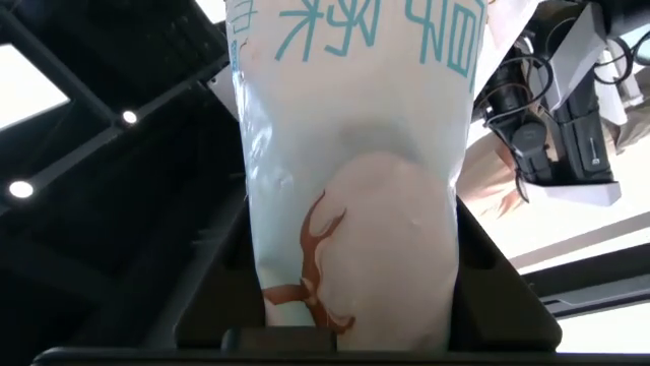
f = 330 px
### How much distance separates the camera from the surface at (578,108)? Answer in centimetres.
The distance between the lens and the surface at (578,108) is 49.5 cm.

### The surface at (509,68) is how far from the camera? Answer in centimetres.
From the viewpoint of this photo, the surface at (509,68) is 46.5 cm away.

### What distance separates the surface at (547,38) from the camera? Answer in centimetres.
The surface at (547,38) is at a depth of 43.8 cm.

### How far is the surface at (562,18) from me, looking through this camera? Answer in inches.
In camera coordinates, the surface at (562,18) has a depth of 16.9 in.

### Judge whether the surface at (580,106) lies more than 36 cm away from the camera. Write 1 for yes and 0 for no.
1

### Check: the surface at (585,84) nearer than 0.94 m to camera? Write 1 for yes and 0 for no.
1

